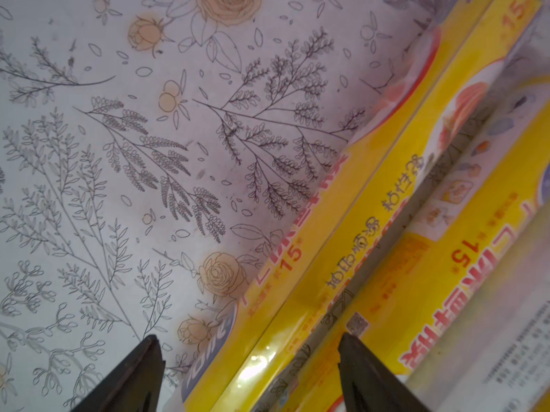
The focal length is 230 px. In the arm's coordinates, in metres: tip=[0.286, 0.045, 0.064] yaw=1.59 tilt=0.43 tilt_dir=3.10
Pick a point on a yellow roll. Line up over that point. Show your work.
Yellow roll: pixel (290, 254)
Spot straight below the gripper: (253, 321)
Offset right in the image ≈ 0.018 m
Offset up in the image ≈ 0.029 m
Image right, in the arm's axes = (cos(yaw), sin(yaw)) = (cos(1.59), sin(1.59)) = (-0.019, 1.000)
Image up, in the arm's axes = (-sin(yaw), cos(yaw)) = (-1.000, -0.019)
Move = offset right × image right + offset up × image up = 0.018 × (-0.019, 1.000) + 0.029 × (-1.000, -0.019) = (-0.029, 0.017) m
Goal = tip + move = (0.286, 0.045) + (-0.029, 0.017) = (0.257, 0.062) m
Length of the move = √((-0.029)² + 0.017²) = 0.034 m
Lined up before the move (within 0.02 m)? 0.034 ≥ 0.02, so no
